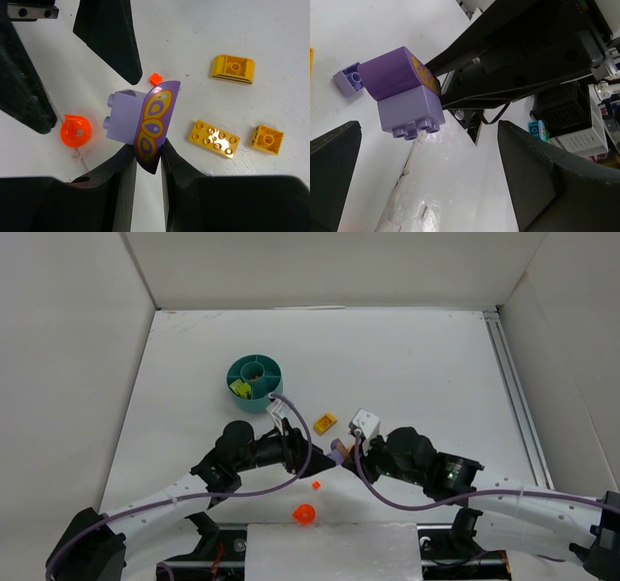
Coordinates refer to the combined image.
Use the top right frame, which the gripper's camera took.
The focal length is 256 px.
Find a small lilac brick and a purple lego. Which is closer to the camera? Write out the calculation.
Small lilac brick: pixel (347, 79), depth ~ 30.3 cm
Purple lego: pixel (401, 94), depth ~ 15.2 cm
Compare the depths: 15.2 < 30.3
Closer to the camera: purple lego
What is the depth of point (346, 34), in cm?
34.4
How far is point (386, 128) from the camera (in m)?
0.151
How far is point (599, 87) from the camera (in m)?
1.294
